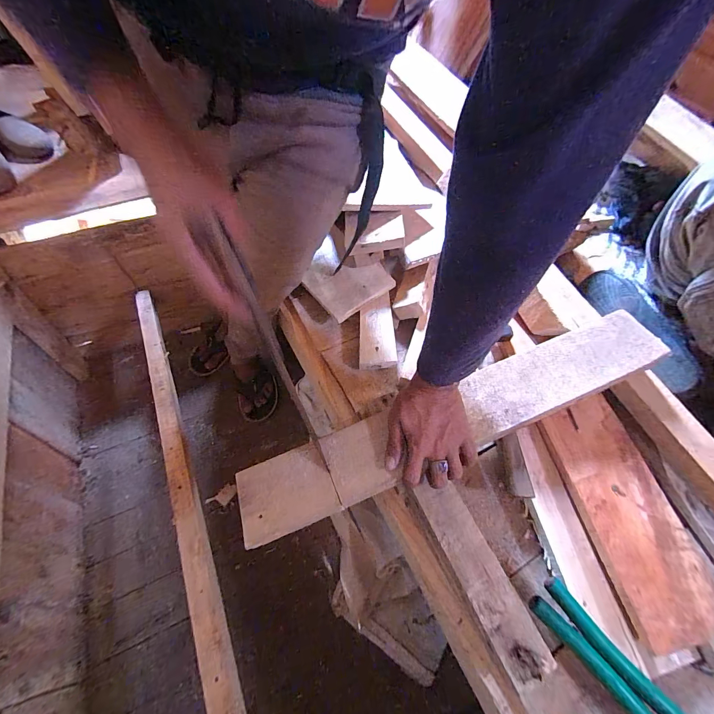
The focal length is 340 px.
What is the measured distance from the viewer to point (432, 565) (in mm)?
437

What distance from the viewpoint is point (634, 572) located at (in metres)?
0.394

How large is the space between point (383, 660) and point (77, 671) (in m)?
0.581

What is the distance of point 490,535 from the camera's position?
0.454m

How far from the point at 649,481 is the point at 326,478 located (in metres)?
0.430

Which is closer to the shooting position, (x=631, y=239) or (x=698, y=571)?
(x=698, y=571)

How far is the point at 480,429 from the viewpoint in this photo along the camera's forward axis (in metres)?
0.435

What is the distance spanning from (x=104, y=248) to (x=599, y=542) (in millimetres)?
1084

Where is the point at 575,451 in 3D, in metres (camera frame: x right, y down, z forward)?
(0.296, 0.129, 0.465)

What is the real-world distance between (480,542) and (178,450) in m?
0.507

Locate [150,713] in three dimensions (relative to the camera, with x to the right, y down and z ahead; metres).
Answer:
(-0.374, 0.644, 0.620)

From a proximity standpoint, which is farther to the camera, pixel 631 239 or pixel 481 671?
pixel 631 239

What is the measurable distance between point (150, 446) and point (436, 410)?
2.786 feet

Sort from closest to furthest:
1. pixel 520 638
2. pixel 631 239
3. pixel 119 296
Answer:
pixel 520 638 < pixel 631 239 < pixel 119 296

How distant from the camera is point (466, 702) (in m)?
0.654

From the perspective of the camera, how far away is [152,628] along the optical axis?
2.300 feet

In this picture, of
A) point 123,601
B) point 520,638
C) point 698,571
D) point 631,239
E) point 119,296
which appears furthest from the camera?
point 119,296

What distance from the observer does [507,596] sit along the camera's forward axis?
1.262 feet

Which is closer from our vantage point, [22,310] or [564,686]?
[564,686]

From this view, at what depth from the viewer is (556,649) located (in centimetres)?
37.9

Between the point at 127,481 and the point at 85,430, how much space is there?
0.632 feet

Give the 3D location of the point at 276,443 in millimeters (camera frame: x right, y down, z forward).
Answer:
(-218, 234, 929)

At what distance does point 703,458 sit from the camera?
450 millimetres
